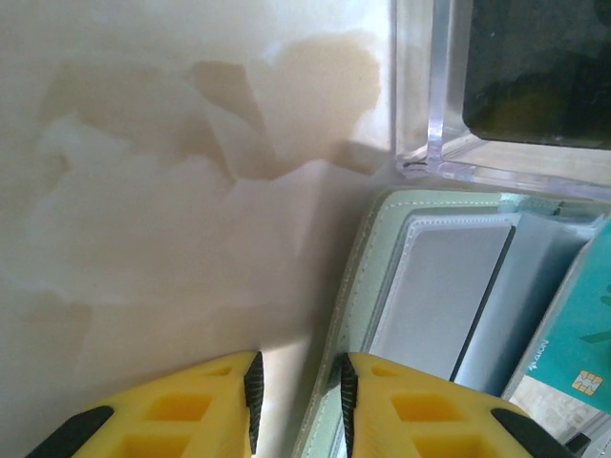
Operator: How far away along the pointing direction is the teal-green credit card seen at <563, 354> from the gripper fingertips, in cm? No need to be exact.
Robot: 6 cm.
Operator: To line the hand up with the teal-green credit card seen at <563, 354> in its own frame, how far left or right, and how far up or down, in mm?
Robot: 124 mm to the right; 58 mm down.
